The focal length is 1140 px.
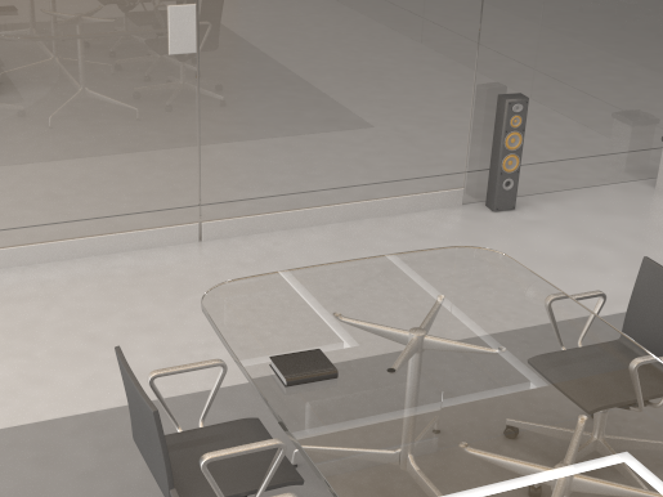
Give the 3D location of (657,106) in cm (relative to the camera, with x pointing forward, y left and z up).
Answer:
(751, -210, 91)

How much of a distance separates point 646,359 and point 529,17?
11.2ft

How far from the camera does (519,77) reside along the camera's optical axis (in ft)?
22.9

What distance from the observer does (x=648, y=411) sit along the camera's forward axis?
3601 millimetres

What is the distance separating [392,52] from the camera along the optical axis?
6.53 metres

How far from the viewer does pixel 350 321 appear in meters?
4.08

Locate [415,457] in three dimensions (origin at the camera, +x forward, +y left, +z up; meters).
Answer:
(3.30, -0.24, -0.61)

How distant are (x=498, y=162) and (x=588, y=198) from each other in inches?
30.4

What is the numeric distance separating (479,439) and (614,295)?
287 cm

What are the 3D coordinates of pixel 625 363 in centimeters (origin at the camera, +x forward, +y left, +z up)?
(388, -100, -39)

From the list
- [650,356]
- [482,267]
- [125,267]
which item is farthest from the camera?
[125,267]

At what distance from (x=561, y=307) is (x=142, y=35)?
2.77 m

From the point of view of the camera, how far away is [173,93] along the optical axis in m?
6.08

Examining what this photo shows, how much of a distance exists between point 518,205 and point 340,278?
3031 mm

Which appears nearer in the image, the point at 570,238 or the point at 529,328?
the point at 529,328

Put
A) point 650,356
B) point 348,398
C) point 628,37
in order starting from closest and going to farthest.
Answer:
point 348,398 → point 650,356 → point 628,37

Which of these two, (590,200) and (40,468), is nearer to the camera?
(40,468)

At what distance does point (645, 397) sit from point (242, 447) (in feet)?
4.30

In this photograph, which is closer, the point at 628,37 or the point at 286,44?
the point at 286,44

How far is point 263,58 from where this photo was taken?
622 cm

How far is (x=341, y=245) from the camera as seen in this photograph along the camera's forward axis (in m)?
6.51

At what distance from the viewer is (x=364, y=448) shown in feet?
10.9

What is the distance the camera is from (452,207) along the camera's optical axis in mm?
7109
